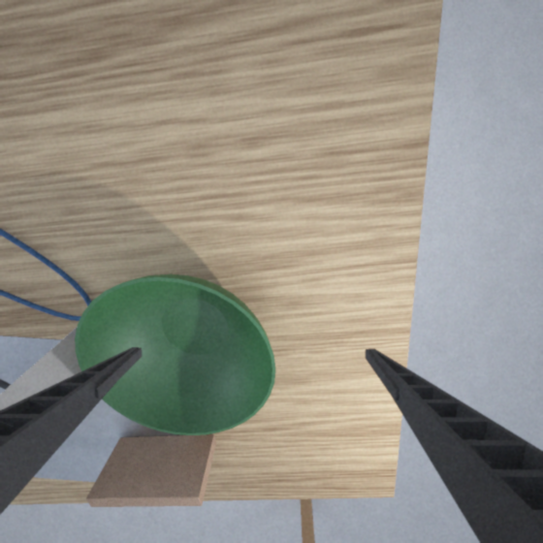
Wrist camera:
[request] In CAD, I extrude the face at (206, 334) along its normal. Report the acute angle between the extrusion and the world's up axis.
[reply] 0 degrees.
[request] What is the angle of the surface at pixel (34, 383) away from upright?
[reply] 0 degrees.
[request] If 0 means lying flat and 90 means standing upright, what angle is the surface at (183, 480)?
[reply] 90 degrees.
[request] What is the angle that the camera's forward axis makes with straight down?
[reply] 24 degrees.
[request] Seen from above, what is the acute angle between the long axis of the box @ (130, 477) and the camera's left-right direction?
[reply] 6 degrees.
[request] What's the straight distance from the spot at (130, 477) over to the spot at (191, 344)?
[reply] 7.1 inches.
